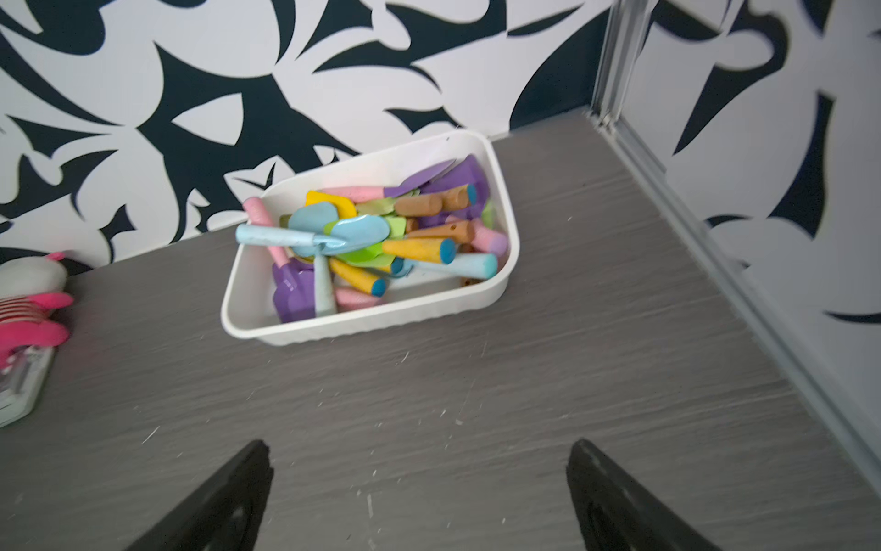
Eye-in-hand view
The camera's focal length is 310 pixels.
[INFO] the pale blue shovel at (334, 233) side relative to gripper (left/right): left
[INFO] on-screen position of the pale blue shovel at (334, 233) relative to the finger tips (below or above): above
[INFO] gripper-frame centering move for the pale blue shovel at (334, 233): left by 4.9 inches; down by 1.9 inches
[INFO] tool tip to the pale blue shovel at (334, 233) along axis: 13.2 inches
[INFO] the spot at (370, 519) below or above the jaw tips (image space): below
